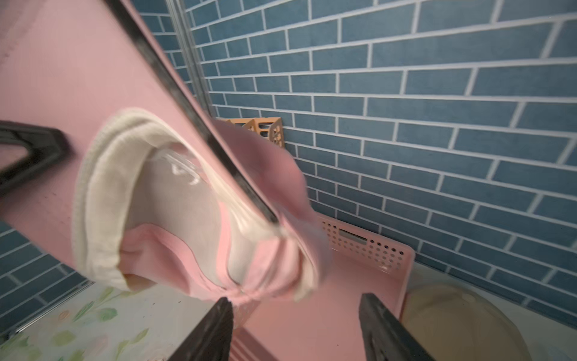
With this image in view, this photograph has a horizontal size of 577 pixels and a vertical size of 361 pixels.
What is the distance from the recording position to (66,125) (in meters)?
0.112

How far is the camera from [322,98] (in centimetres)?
47.9

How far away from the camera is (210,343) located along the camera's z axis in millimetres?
74

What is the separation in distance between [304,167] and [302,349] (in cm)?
40.9

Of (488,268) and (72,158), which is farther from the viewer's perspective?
(488,268)

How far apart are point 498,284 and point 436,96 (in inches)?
14.51

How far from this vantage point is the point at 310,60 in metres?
0.452

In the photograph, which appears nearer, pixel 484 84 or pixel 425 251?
pixel 484 84

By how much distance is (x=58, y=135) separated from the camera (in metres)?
0.114

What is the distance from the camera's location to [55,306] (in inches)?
19.69

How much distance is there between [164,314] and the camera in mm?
446

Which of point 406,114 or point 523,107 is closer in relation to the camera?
point 523,107

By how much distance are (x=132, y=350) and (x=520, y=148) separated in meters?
0.748

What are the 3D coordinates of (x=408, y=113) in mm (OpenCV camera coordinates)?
(219, -127, 378)

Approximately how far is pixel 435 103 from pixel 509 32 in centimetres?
10.6

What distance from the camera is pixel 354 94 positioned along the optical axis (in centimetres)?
42.9

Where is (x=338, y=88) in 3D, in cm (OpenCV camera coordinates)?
(10.4, -20.0, 44.5)

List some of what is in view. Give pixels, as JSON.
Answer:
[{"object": "bunched pink crown", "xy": [174, 249]}, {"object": "beige cap", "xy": [462, 322]}]
